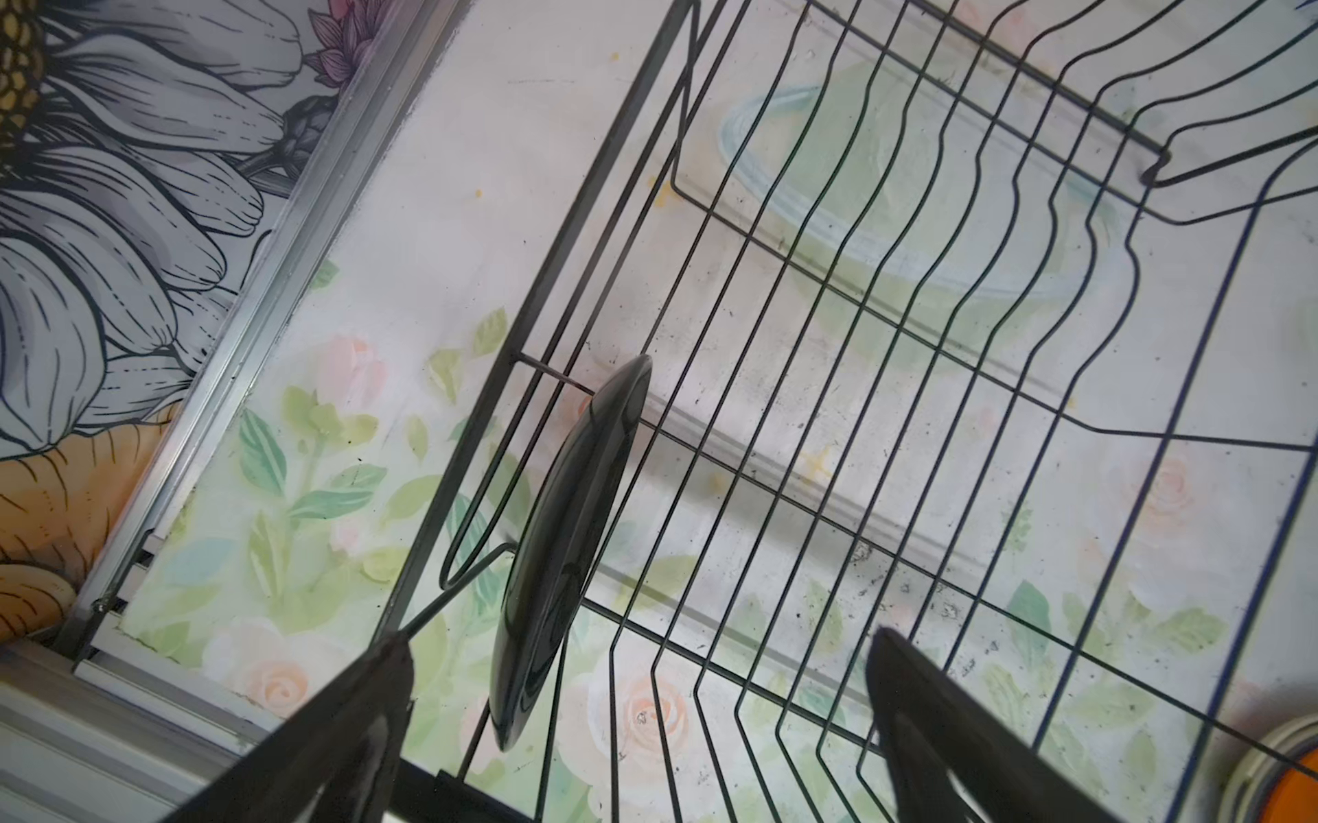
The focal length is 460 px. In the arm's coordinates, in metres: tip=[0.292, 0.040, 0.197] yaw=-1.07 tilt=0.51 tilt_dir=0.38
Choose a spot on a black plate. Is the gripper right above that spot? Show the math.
Black plate: pixel (570, 518)
Going straight down, the gripper lands at: (618, 501)
Gap right in the image ≈ -0.017 m
Gap up in the image ≈ 0.019 m, after correcting for the viewing angle (in raw pixels, the point is below the landing spot)
Image right, in the arm's axes = (cos(yaw), sin(yaw)) = (cos(-1.07), sin(-1.07)) = (0.480, -0.877)
Image up, in the arm's axes = (-sin(yaw), cos(yaw)) = (0.877, 0.480)
Move = gap right * image right + gap up * image up = -0.017 * (0.480, -0.877) + 0.019 * (0.877, 0.480) = (0.009, 0.024) m
New position = tip + move = (0.292, 0.040) + (0.009, 0.024) = (0.301, 0.064) m
Length of the move = sqrt(0.009^2 + 0.024^2) = 0.026 m
Lined up (within 0.02 m)? 0.026 >= 0.02, so no
